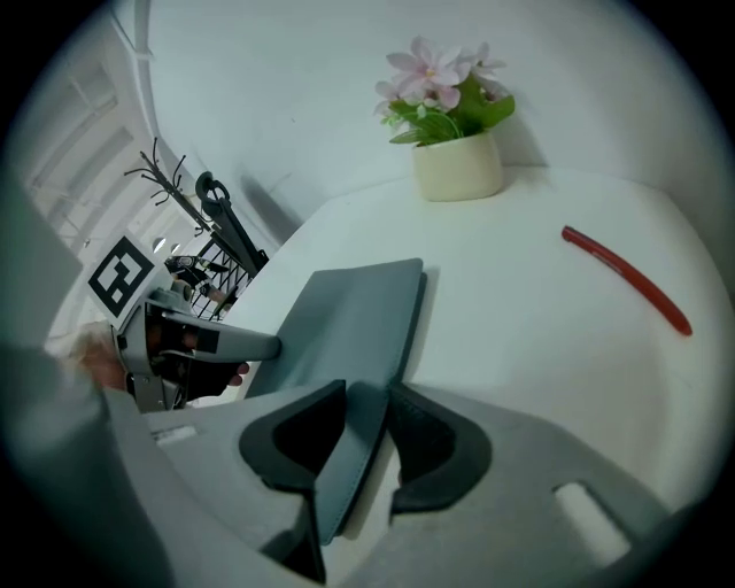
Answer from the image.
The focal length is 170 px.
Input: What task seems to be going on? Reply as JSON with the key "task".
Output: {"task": "handling a grey-blue folder or notebook on a white table with two grippers"}
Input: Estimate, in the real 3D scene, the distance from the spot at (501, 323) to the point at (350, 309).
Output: Roughly 11.6 cm in a straight line.
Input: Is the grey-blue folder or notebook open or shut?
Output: It is shut and lying flat on the table.
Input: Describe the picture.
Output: A fisheye view shows a gripper over a white table with a grey-blue folder or notebook, a curved red object and a potted pink flower, while a second hand-held gripper reaches in from the left.
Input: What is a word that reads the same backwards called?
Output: A palindrome
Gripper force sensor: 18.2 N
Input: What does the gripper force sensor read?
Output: 18.2 N
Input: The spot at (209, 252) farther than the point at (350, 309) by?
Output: It's 218.3 cm deeper.
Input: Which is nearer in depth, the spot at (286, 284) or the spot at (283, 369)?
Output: Going with the spot at (283, 369).
